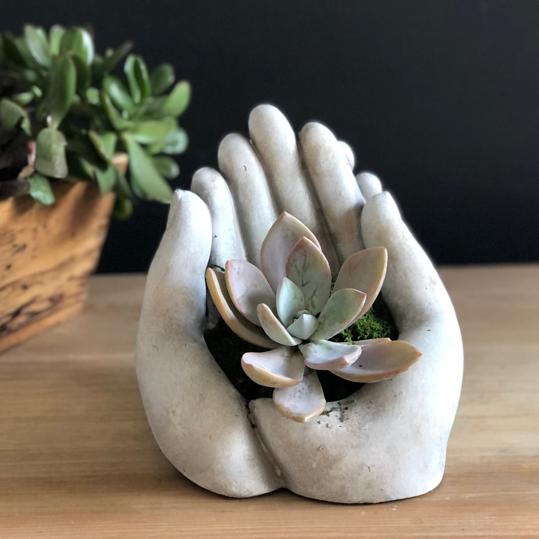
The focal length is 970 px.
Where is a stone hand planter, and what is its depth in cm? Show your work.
Position in the image: (257, 431)
Edge pixels: (251, 113), (340, 501)
Size in the image = √((340 - 251)² + (501 - 113)²) = 398 px
Physical size ≈ 16.7 cm
Distance from the camera = focal length × physical size / size in the image = 970 × 16.7 / 398 = 40.7 cm
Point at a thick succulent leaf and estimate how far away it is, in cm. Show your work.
Position in the image: (380, 362)
Edge pixels: (337, 375), (418, 350)
Size in the image = √((418 - 337)² + (375 - 350)²) = 85 px
Physical size ≈ 3.3 cm
Distance from the camera = focal length × physical size / size in the image = 970 × 3.3 / 85 = 37.7 cm
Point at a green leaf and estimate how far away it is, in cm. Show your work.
Position in the image: (59, 90)
Edge pixels: (51, 126), (66, 54)
Size in the image = √((66 - 51)² + (126 - 54)²) = 74 px
Physical size ≈ 3.9 cm
Distance from the camera = focal length × physical size / size in the image = 970 × 3.9 / 74 = 51.1 cm
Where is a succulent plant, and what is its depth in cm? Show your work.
Position in the image: (304, 317)
Edge pixels: (244, 261), (364, 382)
Size in the image = √((364 - 244)² + (382 - 261)²) = 170 px
Physical size ≈ 6.8 cm
Distance from the camera = focal length × physical size / size in the image = 970 × 6.8 / 170 = 38.8 cm
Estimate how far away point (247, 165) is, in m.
0.447
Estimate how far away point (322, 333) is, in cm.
39.0
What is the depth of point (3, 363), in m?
0.538
